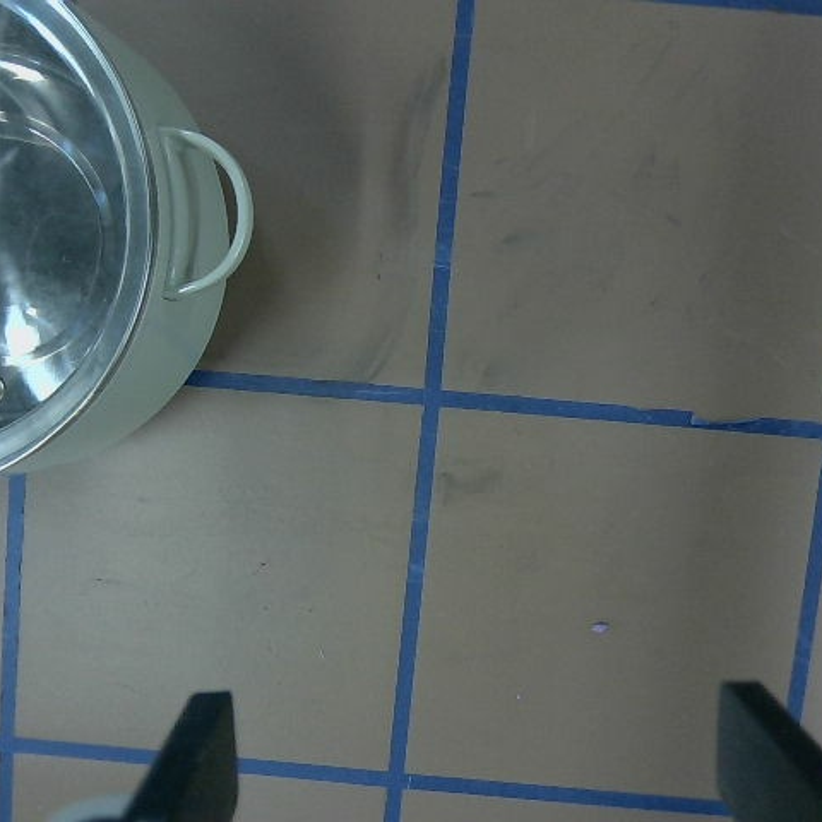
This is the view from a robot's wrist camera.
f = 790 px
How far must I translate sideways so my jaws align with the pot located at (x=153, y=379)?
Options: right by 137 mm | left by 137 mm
left by 137 mm
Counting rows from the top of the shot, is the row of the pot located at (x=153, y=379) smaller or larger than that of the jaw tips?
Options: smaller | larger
smaller
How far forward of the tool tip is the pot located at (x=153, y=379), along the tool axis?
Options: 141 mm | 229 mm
229 mm
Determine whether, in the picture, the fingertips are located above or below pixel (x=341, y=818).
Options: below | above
above
